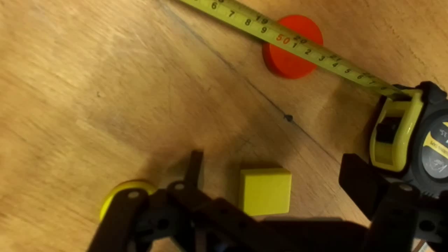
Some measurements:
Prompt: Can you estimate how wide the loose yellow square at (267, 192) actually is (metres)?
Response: 0.033

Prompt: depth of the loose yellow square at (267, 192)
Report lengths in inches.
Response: 6.4

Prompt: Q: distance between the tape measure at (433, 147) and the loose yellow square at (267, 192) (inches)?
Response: 4.1

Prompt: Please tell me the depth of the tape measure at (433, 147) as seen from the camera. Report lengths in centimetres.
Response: 15.7

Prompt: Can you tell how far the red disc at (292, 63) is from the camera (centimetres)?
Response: 15.3

